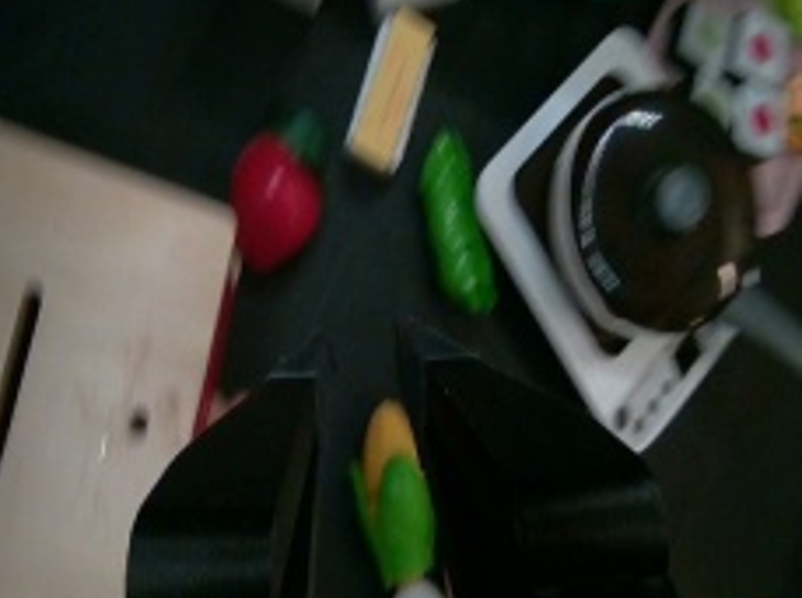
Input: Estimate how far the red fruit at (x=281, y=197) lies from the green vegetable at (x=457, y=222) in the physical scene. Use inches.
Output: 4.3 inches
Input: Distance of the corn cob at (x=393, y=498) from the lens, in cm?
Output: 29.4 centimeters
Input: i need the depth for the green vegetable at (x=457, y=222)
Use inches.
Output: 13.1 inches
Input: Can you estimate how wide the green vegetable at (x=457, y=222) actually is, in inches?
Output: 1.1 inches
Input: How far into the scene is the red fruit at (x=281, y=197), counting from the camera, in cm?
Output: 29.6 centimeters
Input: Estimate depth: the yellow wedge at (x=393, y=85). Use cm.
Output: 33.4 centimeters
